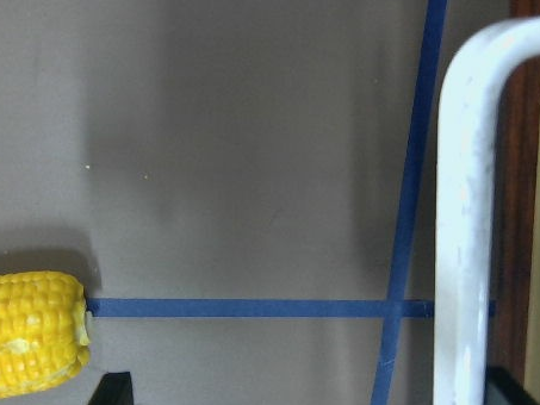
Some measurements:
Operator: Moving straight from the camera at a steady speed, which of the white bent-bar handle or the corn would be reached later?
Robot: the corn
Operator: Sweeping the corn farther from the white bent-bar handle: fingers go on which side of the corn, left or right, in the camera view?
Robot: right
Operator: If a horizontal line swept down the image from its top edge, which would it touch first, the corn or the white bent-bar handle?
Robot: the white bent-bar handle
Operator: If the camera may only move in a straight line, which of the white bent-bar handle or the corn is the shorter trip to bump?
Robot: the white bent-bar handle
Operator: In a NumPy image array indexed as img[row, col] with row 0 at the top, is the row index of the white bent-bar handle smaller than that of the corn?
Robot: yes
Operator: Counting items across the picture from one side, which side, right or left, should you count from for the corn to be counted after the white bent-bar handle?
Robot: right
